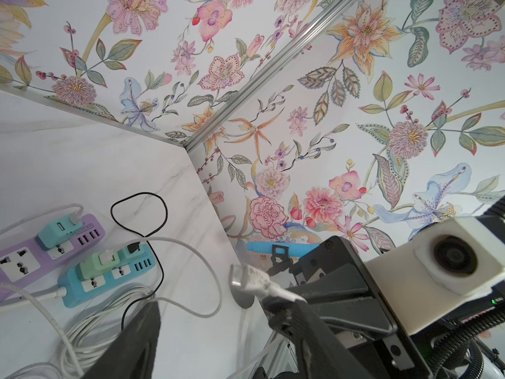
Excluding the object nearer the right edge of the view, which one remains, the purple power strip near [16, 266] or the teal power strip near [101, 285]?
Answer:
the purple power strip
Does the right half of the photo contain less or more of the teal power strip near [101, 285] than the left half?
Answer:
less
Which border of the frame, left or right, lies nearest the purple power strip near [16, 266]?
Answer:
left
